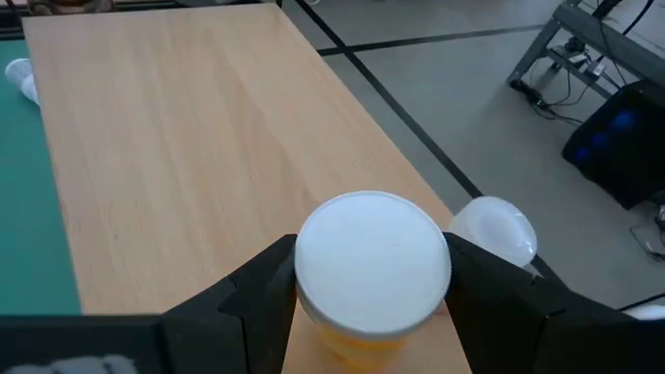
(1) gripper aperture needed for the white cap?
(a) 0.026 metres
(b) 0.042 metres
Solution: b
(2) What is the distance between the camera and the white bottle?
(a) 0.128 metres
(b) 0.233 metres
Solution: a
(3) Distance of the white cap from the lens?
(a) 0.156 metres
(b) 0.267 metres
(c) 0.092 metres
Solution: c
